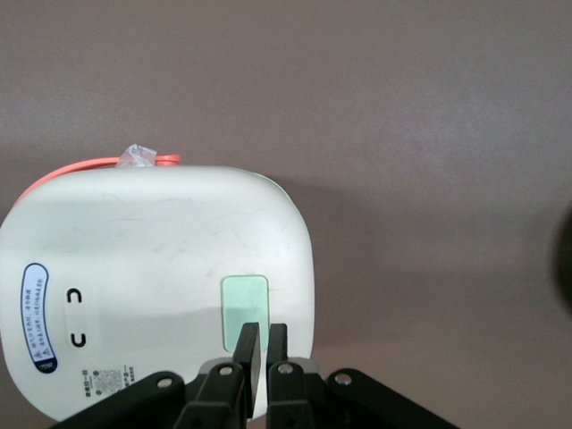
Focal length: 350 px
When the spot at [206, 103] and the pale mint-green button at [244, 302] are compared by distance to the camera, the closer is the pale mint-green button at [244, 302].
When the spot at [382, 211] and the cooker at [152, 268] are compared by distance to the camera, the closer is the cooker at [152, 268].
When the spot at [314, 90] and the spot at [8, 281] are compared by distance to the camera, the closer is the spot at [8, 281].
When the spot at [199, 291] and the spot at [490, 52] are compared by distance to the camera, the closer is the spot at [199, 291].
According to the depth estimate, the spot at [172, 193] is 7.3 inches from the camera.
